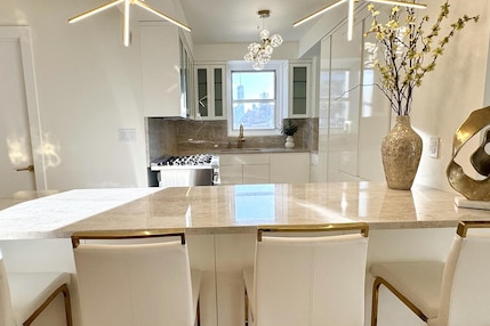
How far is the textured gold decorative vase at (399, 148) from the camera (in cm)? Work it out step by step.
Endpoints: (401, 115), (401, 190)
Physical span ≈ 39.6 cm
Span in pixels = 190 - 115 = 75 px
Focal length ≈ 310 px
Depth = focal length · physical span / span in pixels = 310 · 39.6 / 75 = 163.7 cm
